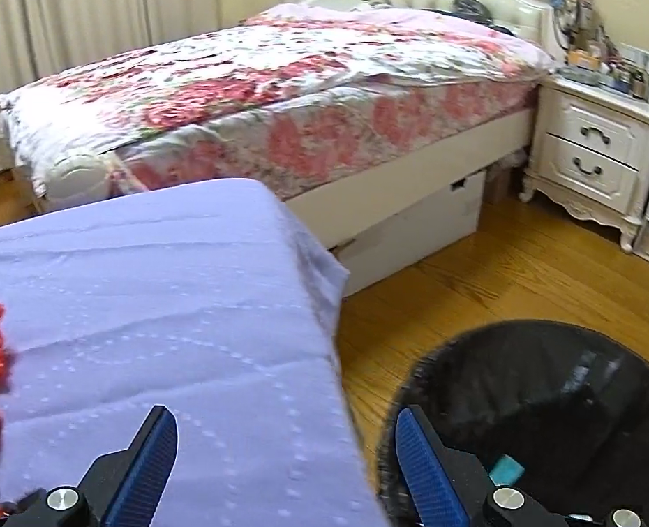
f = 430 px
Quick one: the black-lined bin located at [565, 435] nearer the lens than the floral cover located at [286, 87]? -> yes
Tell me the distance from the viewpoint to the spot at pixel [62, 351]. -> 209 mm
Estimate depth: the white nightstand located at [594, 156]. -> 1347 mm
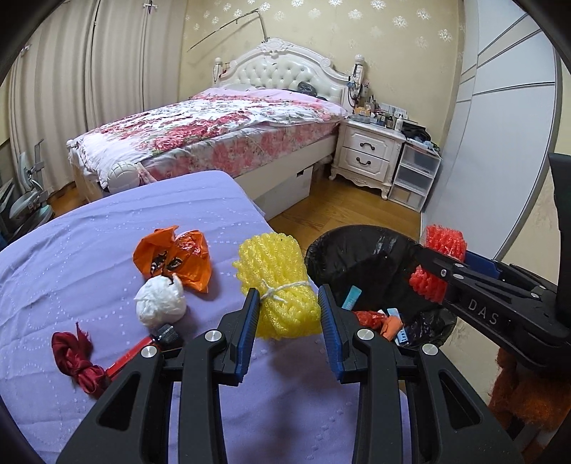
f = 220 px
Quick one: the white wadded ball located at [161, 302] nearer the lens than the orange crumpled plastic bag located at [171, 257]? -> yes
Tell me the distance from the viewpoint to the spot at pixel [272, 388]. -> 124 mm
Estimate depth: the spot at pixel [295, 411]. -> 112 mm
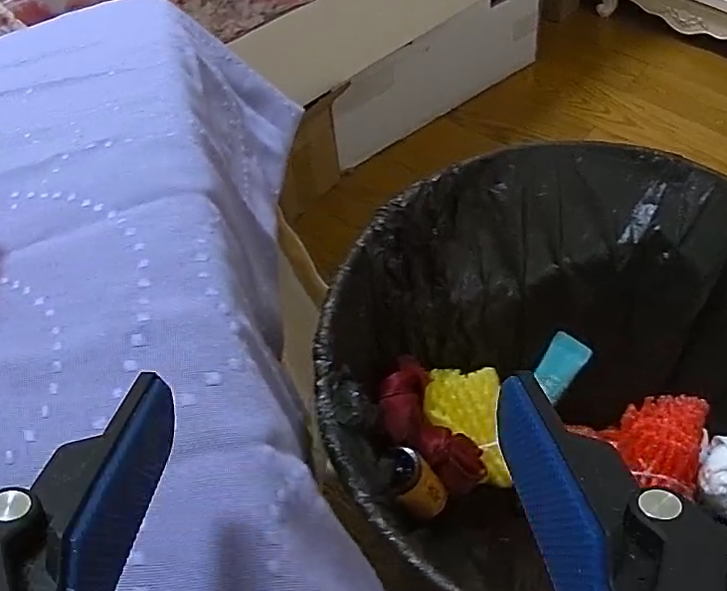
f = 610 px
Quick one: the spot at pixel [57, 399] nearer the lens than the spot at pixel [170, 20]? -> yes
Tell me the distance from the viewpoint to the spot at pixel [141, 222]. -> 198 mm
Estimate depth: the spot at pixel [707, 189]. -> 302 mm
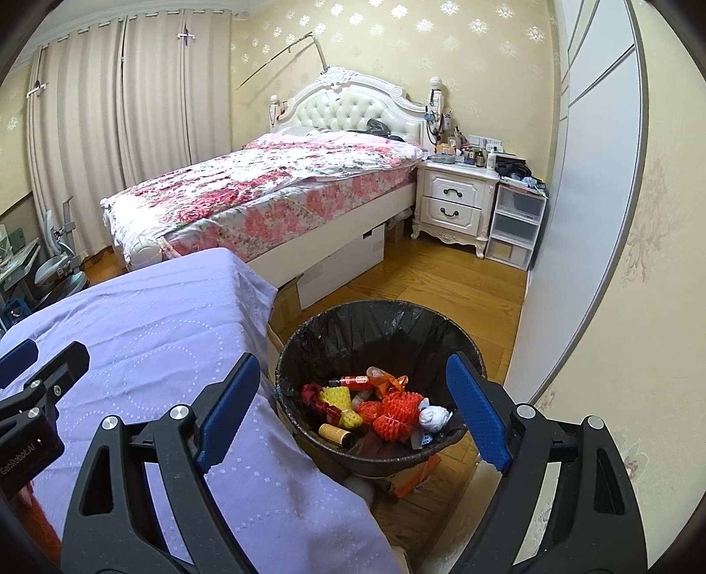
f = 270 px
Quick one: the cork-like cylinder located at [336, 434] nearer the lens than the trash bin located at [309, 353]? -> yes
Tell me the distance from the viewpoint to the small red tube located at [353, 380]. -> 401 mm
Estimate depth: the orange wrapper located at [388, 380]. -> 362 mm
